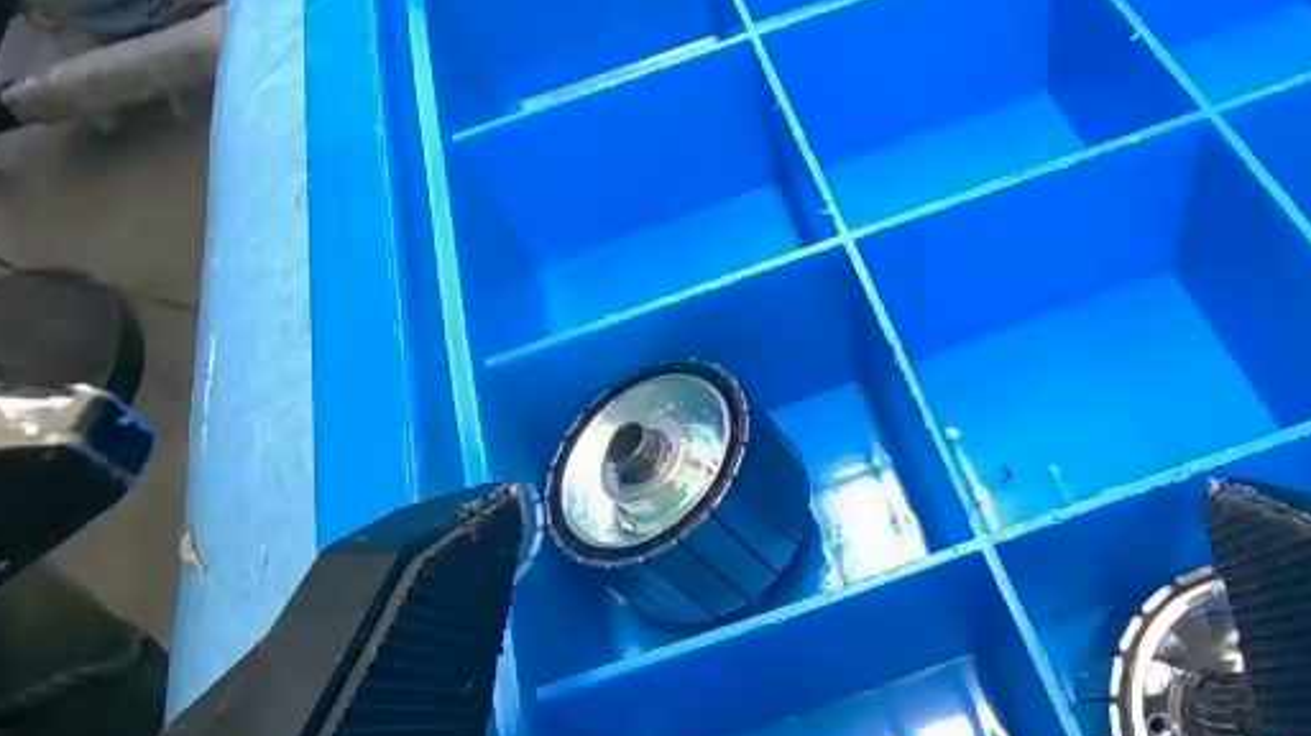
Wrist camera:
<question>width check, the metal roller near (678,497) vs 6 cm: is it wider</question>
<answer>No.</answer>
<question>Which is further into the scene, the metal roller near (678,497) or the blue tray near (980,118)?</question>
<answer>The blue tray is farther.</answer>
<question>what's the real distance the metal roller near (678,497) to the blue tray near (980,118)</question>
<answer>About 10.6 cm.</answer>
